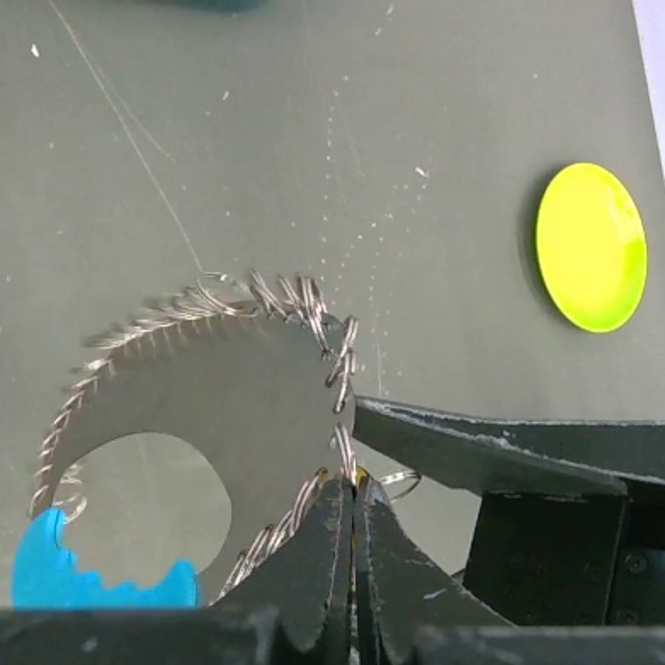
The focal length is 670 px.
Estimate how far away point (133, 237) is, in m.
0.396
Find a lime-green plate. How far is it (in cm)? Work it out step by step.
Position in the image: (589, 230)
Endpoints: (585, 163), (597, 331)
Span in the image = sqrt((597 - 585)**2 + (331 - 163)**2) = 168 px
Real span ~ 15.2 cm
Distance = focal length * real span / span in the image = 670 * 15.2 / 168 = 60.6 cm
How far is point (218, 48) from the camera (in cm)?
42.6
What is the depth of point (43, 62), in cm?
37.0
